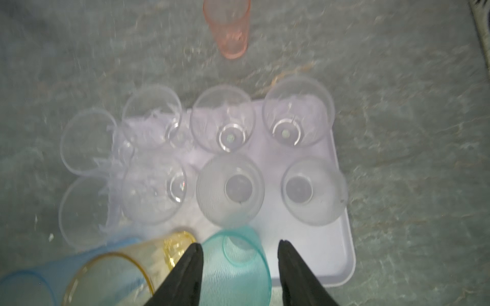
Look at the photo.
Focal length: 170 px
Point to the tray, then give the depth in centimeters.
318,238, 25.7 centimetres
